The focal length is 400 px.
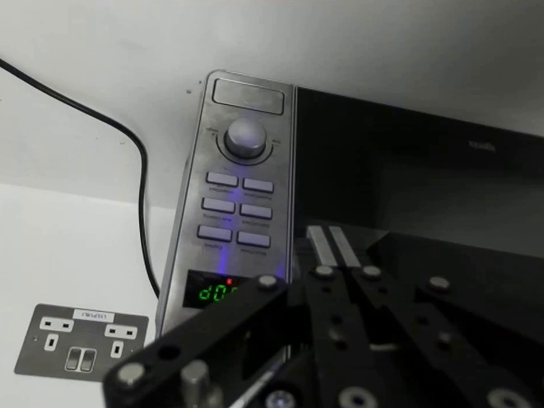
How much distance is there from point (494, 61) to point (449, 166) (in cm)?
9.3

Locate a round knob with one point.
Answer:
(245, 137)

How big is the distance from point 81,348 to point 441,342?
0.507 meters

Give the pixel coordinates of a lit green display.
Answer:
(209, 293)

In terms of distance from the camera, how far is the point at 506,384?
0.253 ft

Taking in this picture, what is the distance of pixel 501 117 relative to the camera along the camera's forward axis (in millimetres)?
399

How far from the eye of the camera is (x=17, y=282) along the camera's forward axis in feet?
1.648

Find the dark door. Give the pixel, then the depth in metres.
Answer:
(433, 187), 0.336 metres

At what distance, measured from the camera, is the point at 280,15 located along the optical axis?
0.309 meters

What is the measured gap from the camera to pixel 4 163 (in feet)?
1.659

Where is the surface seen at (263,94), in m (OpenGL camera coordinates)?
(-0.007, 0.093, -0.336)

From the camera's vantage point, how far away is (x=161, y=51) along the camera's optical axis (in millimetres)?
341

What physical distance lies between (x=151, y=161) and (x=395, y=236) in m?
0.313

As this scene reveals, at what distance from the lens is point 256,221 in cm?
27.7

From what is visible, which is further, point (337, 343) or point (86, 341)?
point (86, 341)

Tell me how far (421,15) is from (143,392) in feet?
1.057

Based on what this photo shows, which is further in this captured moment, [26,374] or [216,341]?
[26,374]

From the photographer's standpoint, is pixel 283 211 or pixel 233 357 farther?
pixel 283 211

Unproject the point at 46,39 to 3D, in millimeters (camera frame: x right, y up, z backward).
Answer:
(-196, 143, -333)

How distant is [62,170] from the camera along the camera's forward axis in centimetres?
51.3
